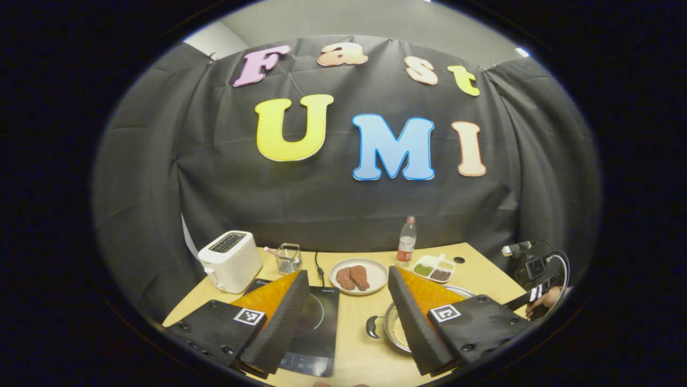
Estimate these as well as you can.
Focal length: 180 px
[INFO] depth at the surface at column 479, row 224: 690 millimetres
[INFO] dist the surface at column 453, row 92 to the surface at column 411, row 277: 1014 millimetres
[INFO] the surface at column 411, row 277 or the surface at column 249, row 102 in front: the surface at column 411, row 277
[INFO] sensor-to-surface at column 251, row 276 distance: 487 millimetres
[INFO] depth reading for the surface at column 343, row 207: 705 millimetres
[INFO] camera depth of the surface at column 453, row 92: 613 millimetres
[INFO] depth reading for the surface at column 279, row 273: 558 millimetres
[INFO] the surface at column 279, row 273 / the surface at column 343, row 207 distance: 400 millimetres
